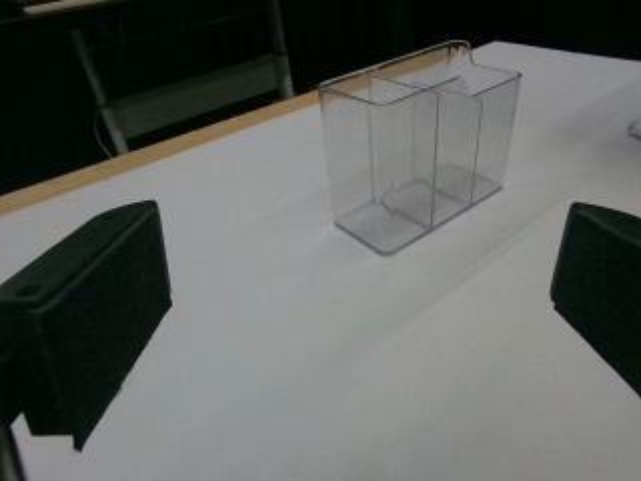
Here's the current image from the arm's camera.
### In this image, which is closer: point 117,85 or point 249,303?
point 249,303

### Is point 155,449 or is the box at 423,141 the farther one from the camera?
the box at 423,141

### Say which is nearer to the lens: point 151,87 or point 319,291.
point 319,291

